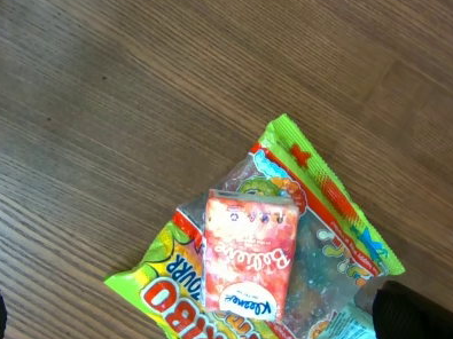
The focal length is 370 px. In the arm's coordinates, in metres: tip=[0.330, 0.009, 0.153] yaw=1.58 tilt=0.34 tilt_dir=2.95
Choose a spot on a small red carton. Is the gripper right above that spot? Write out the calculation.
Small red carton: at (250, 252)
Spot straight below the gripper: (173, 189)
Gap right in the picture ≈ 0.043 m
Gap up in the picture ≈ -0.027 m
Picture right, in the arm's axes = (cos(yaw), sin(yaw)) = (cos(1.58), sin(1.58)) = (-0.009, 1.000)
Picture up, in the arm's axes = (-sin(yaw), cos(yaw)) = (-1.000, -0.009)
Move = gap right × picture right + gap up × picture up = 0.043 × (-0.009, 1.000) + (-0.027) × (-1.000, -0.009) = (0.027, 0.043) m
Target = tip + move = (0.330, 0.009) + (0.027, 0.043) = (0.357, 0.052) m
Length of the move = √(0.027² + 0.043²) = 0.051 m
Lined up (within 0.02 m)? 0.051 ≥ 0.02, so no
